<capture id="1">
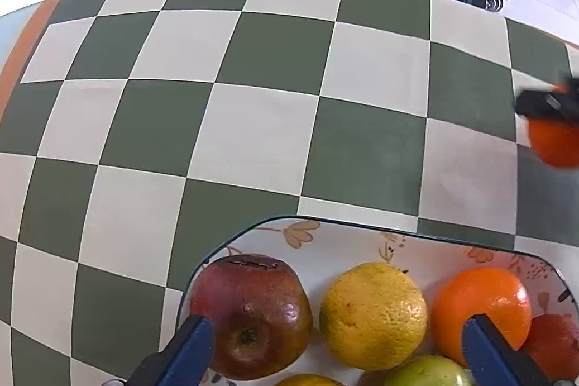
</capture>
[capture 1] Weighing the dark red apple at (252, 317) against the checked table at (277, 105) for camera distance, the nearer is the dark red apple.
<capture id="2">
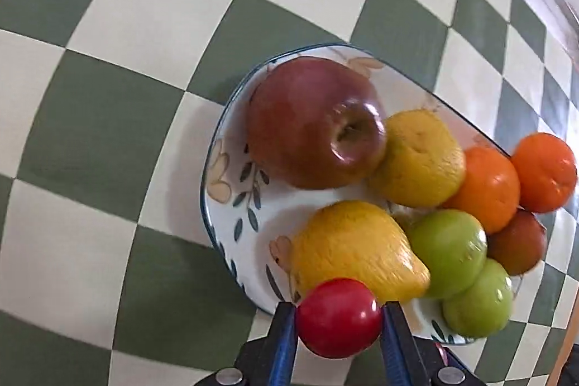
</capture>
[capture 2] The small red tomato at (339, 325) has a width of 30 mm.
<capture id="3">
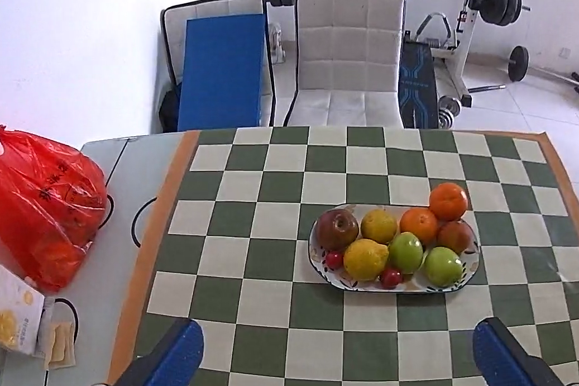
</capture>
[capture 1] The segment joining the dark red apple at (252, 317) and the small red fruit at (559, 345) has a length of 170 mm.
